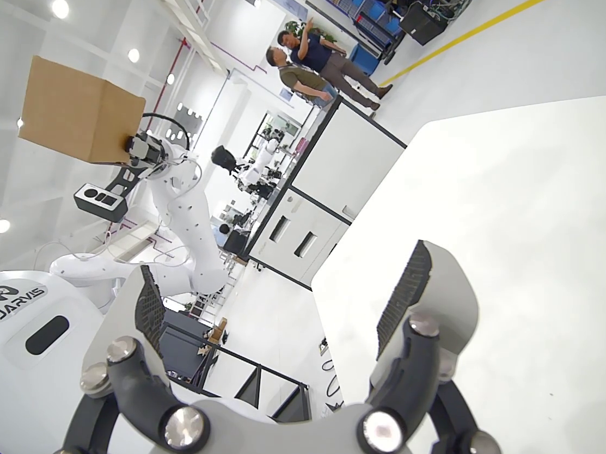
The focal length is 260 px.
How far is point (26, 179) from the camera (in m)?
3.493
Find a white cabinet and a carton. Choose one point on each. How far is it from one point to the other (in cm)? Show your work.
White cabinet: at (322, 192), depth ≈ 106.0 cm
Carton: at (80, 117), depth ≈ 24.5 cm
Difference in the image plane ≈ 34.3 cm
Depth difference = 106.0 - 24.5 = 81.5 cm
Straight-line distance = √(difference in the image plane² + depth difference²) = √(34.3² + 81.5²) = 88.4 cm
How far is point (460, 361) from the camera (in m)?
0.321
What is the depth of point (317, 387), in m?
1.643
